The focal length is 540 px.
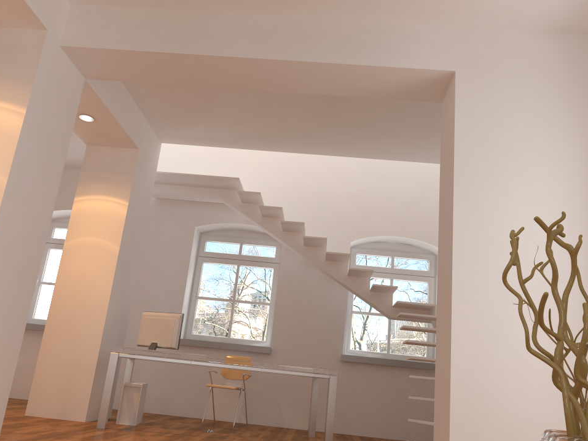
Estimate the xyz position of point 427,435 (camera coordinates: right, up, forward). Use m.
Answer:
(1.73, -2.80, 7.09)

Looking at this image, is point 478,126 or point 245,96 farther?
point 245,96

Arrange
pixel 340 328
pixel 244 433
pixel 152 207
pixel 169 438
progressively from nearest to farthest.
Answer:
pixel 169 438, pixel 244 433, pixel 340 328, pixel 152 207

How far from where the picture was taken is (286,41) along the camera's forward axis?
431 cm

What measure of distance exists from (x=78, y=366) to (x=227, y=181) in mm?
2863

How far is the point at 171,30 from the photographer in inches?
173

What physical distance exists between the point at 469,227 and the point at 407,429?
14.0 ft

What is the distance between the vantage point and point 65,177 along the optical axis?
8374 mm

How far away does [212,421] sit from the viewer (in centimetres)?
712

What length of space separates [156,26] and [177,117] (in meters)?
1.97

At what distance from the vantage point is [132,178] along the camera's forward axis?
246 inches

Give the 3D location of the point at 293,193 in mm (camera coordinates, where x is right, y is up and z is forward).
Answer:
(-9, 409, 8131)

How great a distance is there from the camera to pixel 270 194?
26.7 ft

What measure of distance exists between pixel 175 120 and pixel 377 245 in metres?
3.56

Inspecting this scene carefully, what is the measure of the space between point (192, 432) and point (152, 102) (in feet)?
11.6

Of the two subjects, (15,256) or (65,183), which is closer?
(15,256)

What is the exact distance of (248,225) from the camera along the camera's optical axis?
8042 millimetres

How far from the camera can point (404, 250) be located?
321 inches

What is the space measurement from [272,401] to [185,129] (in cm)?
374

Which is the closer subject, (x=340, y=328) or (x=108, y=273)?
(x=108, y=273)

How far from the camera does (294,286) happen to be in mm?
7733

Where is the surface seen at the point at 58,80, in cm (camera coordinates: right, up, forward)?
(-191, 114, 443)

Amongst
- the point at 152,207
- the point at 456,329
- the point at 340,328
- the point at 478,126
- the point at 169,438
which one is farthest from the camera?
the point at 152,207
